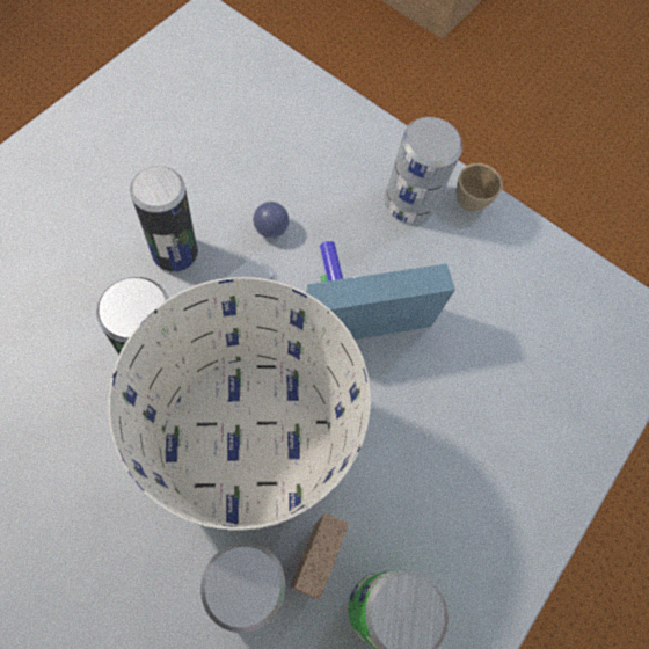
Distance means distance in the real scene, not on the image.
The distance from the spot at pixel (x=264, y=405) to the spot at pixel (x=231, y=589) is 8.5 inches.
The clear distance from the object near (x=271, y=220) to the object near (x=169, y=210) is 2.7 inches.
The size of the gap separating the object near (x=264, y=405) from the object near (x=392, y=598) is 3.1 inches.
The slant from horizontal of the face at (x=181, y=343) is 84 deg.
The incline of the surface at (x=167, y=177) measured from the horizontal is 1 deg.
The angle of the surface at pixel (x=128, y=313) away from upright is 90 deg.
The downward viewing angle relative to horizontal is 67 deg.
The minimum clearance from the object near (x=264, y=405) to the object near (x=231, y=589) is 0.3 inches.
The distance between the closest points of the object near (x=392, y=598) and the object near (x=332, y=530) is 1.3 inches.
